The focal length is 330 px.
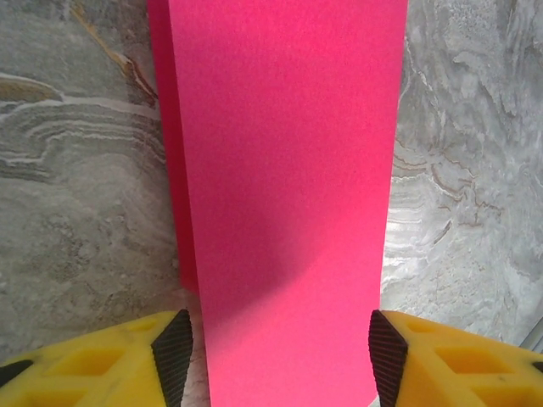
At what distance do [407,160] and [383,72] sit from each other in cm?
5.8

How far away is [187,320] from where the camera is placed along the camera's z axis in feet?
0.29

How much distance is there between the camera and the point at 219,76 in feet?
0.28

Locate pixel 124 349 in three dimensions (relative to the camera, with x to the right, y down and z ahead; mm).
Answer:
(-31, 30, 68)

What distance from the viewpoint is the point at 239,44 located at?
0.09 m

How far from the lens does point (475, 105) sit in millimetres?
213

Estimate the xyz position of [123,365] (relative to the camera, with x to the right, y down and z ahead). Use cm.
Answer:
(-2.8, 3.0, 6.1)

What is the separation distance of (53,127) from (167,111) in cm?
2.6

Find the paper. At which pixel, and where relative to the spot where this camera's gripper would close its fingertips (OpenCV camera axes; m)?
(288, 170), offset (0.003, -0.046, 0.014)

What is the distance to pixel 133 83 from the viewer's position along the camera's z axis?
0.08 metres

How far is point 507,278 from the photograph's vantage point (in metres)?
0.32

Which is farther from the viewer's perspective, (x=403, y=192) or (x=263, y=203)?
(x=403, y=192)

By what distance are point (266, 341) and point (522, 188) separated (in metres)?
0.31

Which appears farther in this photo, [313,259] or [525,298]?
[525,298]

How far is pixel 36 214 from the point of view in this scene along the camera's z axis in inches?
2.96

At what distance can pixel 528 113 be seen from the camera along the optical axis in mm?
283

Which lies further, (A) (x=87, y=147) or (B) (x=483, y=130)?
(B) (x=483, y=130)
